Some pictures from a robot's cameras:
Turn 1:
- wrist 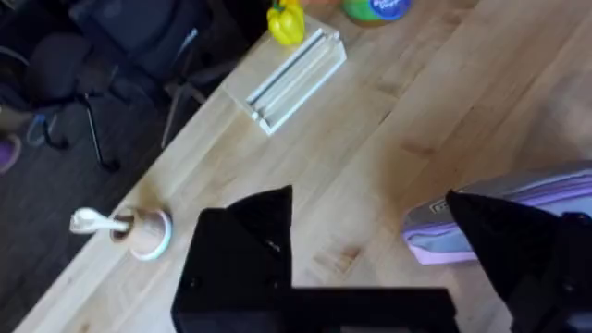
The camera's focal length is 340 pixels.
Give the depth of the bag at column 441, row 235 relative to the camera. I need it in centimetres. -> 36.7 cm
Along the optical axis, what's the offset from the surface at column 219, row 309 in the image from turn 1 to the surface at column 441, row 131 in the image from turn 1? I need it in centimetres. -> 34.9 cm
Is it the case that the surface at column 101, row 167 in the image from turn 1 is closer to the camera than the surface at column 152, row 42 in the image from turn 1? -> No
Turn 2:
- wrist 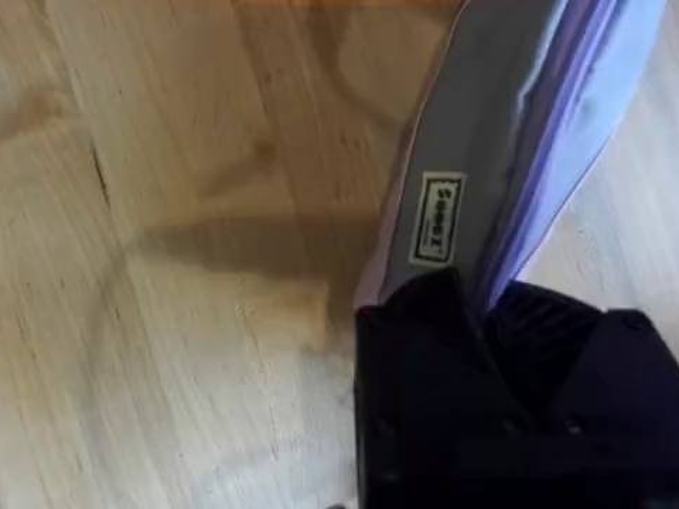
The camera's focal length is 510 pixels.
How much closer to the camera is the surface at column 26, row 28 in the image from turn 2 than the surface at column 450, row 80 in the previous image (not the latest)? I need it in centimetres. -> 20.8 cm
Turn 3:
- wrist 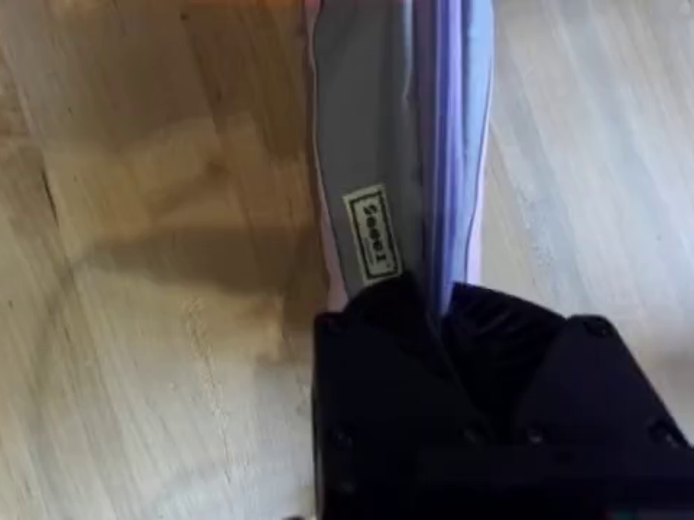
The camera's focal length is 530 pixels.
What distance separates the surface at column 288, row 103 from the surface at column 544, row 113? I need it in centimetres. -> 13.5 cm
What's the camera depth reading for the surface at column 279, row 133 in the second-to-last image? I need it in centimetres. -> 27.1 cm
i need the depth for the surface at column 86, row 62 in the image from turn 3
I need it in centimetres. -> 26.3 cm
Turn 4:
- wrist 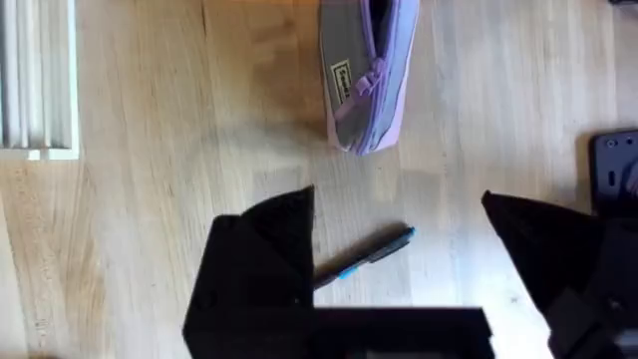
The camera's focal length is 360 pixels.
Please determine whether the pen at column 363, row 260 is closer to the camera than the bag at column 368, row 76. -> No
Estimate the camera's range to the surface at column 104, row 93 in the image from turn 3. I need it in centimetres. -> 26.3 cm
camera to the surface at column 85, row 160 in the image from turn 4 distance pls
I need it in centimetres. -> 37.5 cm
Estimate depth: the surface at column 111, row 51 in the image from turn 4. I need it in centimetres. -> 36.8 cm
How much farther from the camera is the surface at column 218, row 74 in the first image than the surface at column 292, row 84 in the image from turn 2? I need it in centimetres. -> 151.3 cm
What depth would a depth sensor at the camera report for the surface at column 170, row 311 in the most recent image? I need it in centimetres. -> 38.7 cm
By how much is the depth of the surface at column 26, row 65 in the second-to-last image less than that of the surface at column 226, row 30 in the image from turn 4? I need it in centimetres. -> 10.8 cm
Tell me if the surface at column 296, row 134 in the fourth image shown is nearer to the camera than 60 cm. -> Yes
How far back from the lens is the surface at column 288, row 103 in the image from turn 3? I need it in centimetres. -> 27.4 cm
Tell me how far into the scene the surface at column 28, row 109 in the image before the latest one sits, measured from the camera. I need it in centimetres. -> 25.8 cm
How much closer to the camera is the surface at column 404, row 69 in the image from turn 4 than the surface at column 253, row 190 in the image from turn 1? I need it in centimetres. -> 25.0 cm
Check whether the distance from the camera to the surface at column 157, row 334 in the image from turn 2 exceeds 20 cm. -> Yes
